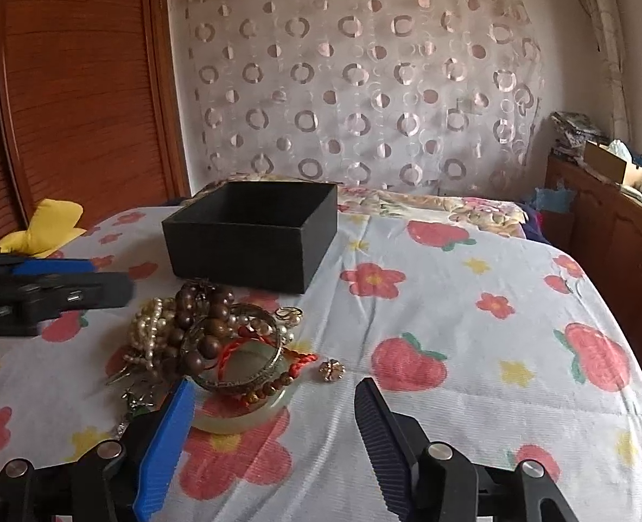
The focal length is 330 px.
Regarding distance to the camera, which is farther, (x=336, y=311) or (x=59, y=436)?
(x=336, y=311)

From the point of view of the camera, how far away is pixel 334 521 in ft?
0.363

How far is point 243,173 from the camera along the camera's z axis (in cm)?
224.0

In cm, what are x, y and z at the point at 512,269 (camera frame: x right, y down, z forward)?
(19.7, 0.3, 30.3)

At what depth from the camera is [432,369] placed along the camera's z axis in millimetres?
192

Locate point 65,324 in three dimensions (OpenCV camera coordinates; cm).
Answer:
(-22.1, 5.0, 22.5)

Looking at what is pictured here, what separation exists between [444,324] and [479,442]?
99mm

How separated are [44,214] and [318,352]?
69.6 centimetres

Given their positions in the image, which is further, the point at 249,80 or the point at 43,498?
the point at 249,80

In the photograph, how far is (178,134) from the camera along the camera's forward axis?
6.894ft

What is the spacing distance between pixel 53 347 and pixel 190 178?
2.350 metres

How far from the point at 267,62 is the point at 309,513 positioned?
2.246 metres

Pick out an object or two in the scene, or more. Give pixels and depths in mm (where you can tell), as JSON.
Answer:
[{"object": "yellow plush toy", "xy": [48, 228], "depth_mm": 555}, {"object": "open black box", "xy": [254, 239], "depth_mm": 248}, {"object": "wooden wardrobe", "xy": [59, 98], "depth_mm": 685}, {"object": "pale jade bangle", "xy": [245, 420]}, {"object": "metal bangle", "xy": [243, 348]}]

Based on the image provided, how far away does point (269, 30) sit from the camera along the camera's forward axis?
1.741m

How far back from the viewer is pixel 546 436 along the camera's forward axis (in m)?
0.139

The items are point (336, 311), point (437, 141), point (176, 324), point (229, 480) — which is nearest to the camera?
point (229, 480)

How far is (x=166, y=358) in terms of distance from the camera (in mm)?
173

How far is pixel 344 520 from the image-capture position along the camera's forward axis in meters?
0.111
